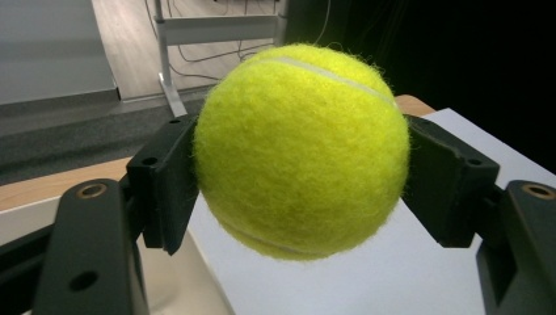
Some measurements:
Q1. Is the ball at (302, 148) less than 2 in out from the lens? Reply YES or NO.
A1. NO

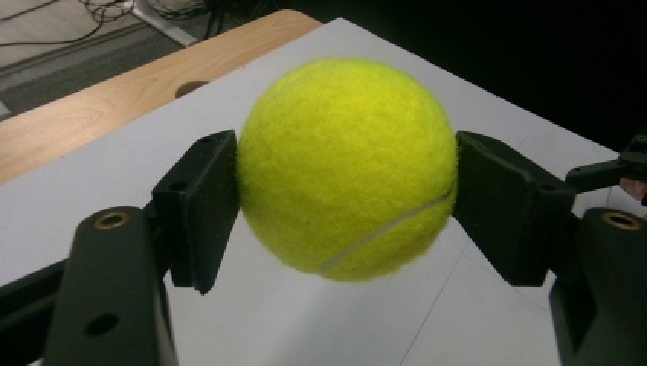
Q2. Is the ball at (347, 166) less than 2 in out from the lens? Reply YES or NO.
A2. NO

